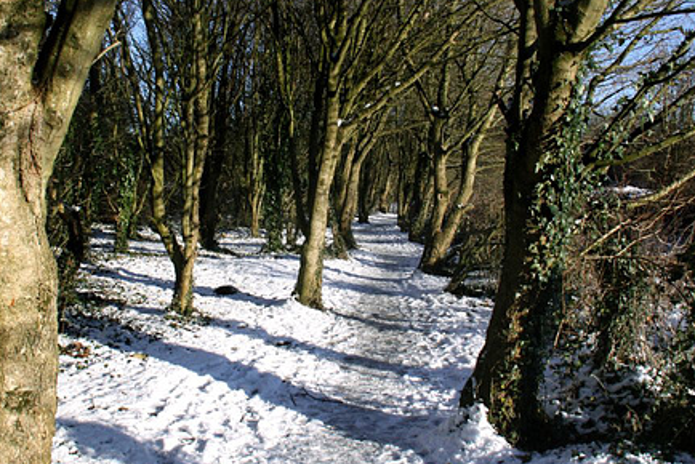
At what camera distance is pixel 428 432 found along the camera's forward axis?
5.59 m

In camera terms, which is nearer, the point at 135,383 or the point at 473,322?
the point at 135,383

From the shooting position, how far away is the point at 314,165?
11542 mm

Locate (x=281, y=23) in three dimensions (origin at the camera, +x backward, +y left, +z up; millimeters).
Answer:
(-12061, 1449, 4503)

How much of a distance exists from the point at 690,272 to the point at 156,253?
13096 mm

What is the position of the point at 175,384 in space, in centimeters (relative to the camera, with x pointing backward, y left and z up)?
(-632, 198, -176)

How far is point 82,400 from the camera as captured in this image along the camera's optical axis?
565 centimetres

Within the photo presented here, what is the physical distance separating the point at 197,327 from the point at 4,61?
664 cm

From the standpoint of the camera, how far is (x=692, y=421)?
460cm

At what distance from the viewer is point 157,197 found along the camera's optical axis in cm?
911

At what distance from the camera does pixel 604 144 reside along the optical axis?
5.38 meters

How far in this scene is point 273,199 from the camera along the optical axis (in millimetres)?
17077

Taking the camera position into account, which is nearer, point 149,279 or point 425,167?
point 149,279

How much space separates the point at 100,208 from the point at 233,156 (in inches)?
436

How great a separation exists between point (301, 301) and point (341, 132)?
331cm

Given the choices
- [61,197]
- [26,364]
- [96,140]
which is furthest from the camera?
[96,140]

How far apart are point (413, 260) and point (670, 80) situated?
14058 millimetres

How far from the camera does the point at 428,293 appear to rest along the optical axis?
12316mm

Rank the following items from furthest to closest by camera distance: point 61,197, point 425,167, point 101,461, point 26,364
point 425,167
point 61,197
point 101,461
point 26,364

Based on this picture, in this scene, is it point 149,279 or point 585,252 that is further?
point 149,279

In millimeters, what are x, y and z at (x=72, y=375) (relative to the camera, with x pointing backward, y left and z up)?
(-6291, 3204, -1675)

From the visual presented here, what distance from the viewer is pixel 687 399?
15.5 feet

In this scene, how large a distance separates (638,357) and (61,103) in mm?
5435
